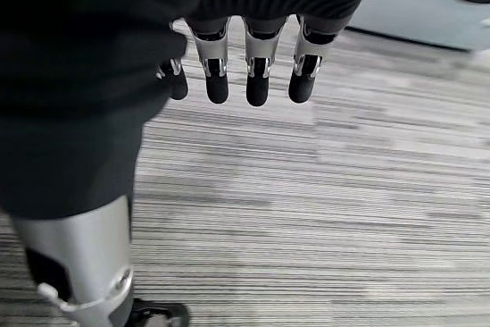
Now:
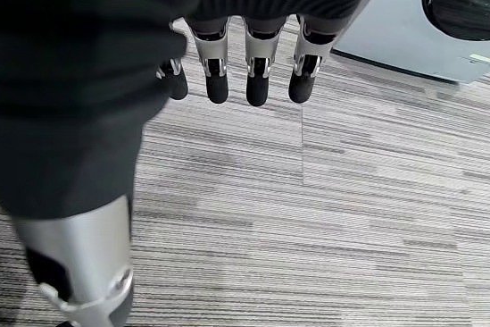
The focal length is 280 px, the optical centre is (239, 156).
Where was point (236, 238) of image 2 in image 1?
[256, 217]
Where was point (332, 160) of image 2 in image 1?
[347, 136]
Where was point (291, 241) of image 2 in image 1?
[312, 218]
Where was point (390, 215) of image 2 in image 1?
[411, 188]
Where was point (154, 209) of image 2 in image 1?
[175, 192]
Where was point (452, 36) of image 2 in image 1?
[462, 0]
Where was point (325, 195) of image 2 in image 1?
[342, 171]
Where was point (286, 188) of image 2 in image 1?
[302, 166]
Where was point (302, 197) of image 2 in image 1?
[319, 174]
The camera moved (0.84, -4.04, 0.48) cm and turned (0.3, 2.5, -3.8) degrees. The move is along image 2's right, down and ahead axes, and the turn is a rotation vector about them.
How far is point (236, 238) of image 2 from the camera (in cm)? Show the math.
Same point in image 1: (256, 217)
Lens distortion: small
Without the rotation = (256, 217) rotated by (-0.3, -2.5, 3.8) degrees = (240, 219)
Shift in y = 219 - 238 = -19 px
Pixels from centre = 219 - 156 = 63 px
Depth = (focal length * move down - pixels from centre * move ahead) / shift = (280 * (-4.04) - 63 * 0.48) / (-19) = (-1131.2 - 30.24) / (-19) = -1161.44 / (-19) = 61.1 cm
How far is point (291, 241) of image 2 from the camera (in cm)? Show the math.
Same point in image 1: (312, 218)
Lens distortion: small
Without the rotation = (312, 218) rotated by (-0.3, -2.5, 3.8) degrees = (295, 223)
Shift in y = 223 - 241 = -18 px
Pixels from centre = 223 - 156 = 67 px
Depth = (focal length * move down - pixels from centre * move ahead) / shift = (280 * (-4.04) - 67 * 0.48) / (-18) = (-1131.2 - 32.16) / (-18) = -1163.36 / (-18) = 64.6 cm
